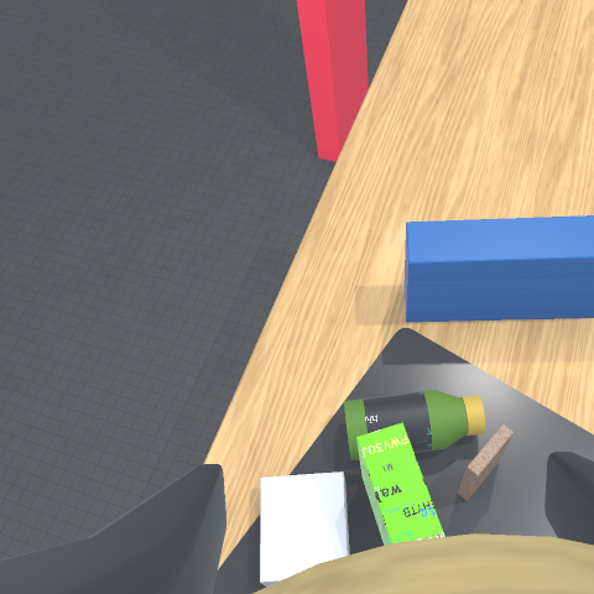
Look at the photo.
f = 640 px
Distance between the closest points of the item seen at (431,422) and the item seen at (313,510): 1.2 cm
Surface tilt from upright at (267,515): 88 degrees
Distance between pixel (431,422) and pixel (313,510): 10.7 cm
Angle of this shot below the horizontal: 58 degrees
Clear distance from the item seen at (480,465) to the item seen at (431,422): 1.1 cm
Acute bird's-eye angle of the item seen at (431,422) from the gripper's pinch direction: 4 degrees
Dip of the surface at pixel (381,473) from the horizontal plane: 0 degrees
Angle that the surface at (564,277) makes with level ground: 90 degrees
